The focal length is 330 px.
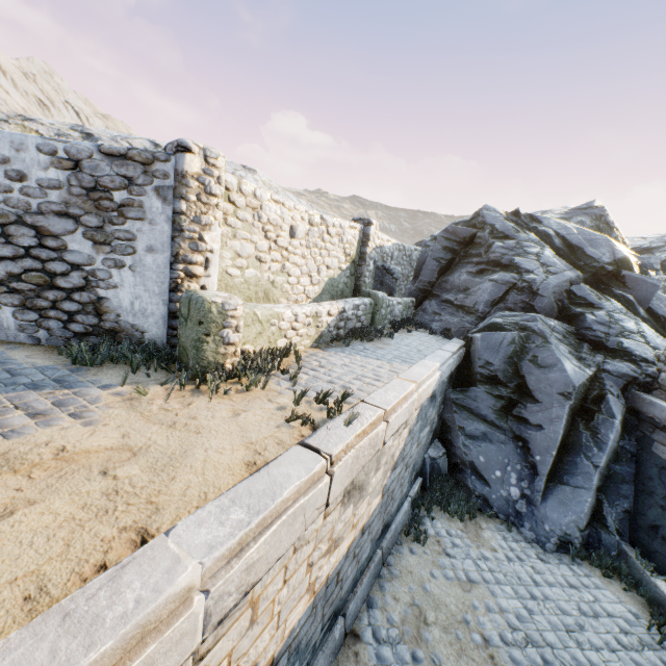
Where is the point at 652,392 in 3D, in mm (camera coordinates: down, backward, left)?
(1377, -7664, -7365)

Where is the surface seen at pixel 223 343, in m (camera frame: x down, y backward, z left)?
(0.15, -4.71, 1.55)

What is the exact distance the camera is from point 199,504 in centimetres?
249

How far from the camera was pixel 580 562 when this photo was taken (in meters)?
6.79

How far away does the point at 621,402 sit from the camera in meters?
7.74

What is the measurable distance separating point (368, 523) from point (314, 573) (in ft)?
5.60

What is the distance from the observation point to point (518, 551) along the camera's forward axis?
269 inches

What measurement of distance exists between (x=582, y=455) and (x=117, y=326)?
378 inches

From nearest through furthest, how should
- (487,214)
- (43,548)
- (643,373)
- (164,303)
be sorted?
(43,548), (164,303), (643,373), (487,214)

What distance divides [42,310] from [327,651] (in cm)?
622

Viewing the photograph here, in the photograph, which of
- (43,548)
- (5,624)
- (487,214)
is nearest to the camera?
(5,624)

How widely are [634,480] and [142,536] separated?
9587 millimetres

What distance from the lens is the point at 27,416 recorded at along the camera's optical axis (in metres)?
3.23

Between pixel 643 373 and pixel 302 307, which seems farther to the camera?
pixel 643 373

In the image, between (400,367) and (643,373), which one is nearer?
(400,367)

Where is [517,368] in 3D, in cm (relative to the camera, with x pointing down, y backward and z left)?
(92, -855, -474)

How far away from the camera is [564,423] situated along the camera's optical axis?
7535 millimetres

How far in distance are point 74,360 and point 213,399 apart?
209 centimetres

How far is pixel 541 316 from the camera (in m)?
8.70

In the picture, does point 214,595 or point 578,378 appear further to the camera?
point 578,378

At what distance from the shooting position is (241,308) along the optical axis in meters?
4.80

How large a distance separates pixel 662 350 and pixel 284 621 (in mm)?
10151

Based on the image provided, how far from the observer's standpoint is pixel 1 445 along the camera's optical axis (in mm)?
2779
